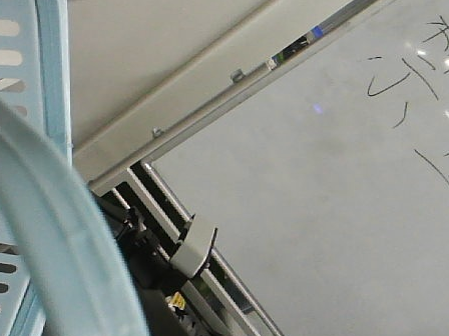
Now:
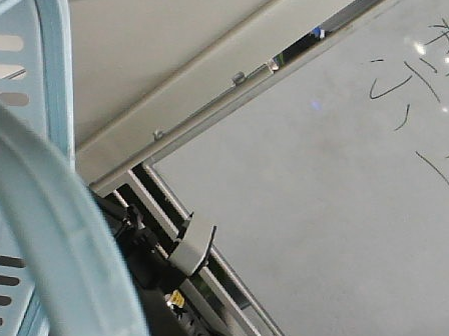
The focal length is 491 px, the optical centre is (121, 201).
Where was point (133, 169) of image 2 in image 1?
[132, 167]
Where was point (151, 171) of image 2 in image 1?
[151, 170]
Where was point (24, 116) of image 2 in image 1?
[12, 96]
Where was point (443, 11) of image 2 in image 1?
[441, 8]
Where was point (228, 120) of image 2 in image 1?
[226, 118]
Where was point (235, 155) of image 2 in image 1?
[233, 153]
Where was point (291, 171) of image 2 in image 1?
[289, 169]
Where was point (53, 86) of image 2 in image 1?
[40, 65]
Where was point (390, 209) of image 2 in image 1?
[389, 207]
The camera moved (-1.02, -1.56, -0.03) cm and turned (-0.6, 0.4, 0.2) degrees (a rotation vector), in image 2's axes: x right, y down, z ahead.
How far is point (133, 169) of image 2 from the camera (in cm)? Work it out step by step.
In image 1: (132, 167)
Lens distortion: small
Without the rotation = (132, 167) rotated by (0.6, -0.4, -0.2) degrees = (128, 162)
Disparity in y = 162 - 169 = -7 px, too small to triangulate
Estimated depth: about 105.0 cm
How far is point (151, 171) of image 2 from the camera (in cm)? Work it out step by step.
In image 1: (151, 170)
Lens distortion: small
Without the rotation = (151, 170) rotated by (0.6, -0.4, -0.2) degrees = (147, 165)
Disparity in y = 165 - 171 = -6 px, too small to triangulate
Estimated depth: about 103.3 cm
